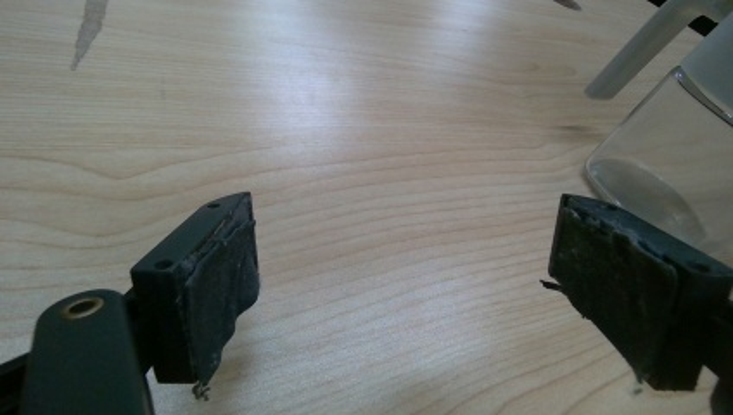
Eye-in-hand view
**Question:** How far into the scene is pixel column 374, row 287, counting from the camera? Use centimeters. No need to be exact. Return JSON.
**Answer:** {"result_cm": 14}

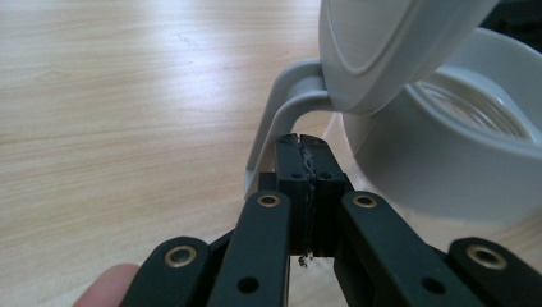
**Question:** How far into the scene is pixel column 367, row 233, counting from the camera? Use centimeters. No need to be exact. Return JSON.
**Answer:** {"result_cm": 6}

